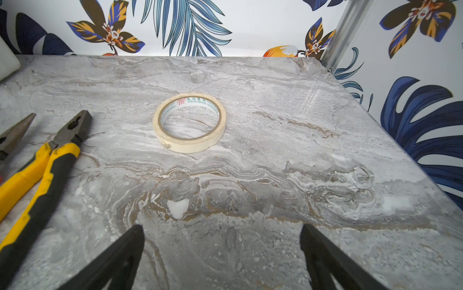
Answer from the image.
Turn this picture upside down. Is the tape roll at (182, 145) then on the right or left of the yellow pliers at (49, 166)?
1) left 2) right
1
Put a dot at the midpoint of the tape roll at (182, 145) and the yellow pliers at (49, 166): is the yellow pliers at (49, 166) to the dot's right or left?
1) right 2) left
2
